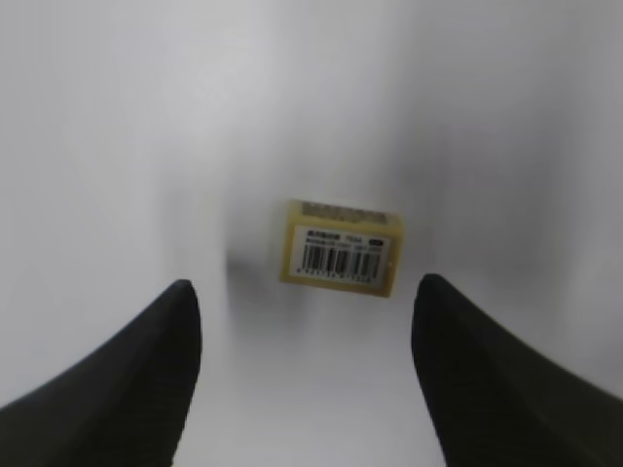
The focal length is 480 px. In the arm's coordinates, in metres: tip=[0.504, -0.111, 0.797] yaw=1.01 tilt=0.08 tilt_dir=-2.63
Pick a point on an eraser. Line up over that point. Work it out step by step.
Eraser: at (339, 254)
Spot straight below the gripper: (311, 292)
Gap right in the image ~ 0.008 m
Gap up in the image ~ 0.012 m
Image right, in the arm's axes = (cos(yaw), sin(yaw)) = (cos(1.01), sin(1.01)) = (0.532, 0.847)
Image up, in the arm's axes = (-sin(yaw), cos(yaw)) = (-0.847, 0.532)
Move = gap right * image right + gap up * image up = 0.008 * (0.532, 0.847) + 0.012 * (-0.847, 0.532) = (-0.006, 0.013) m
New position = tip + move = (0.504, -0.111) + (-0.006, 0.013) = (0.498, -0.098) m
Distance to move = sqrt((-0.006)**2 + 0.013**2) = 0.014 m
Lined up before the move (within 0.02 m)? 0.014 < 0.02, so yes
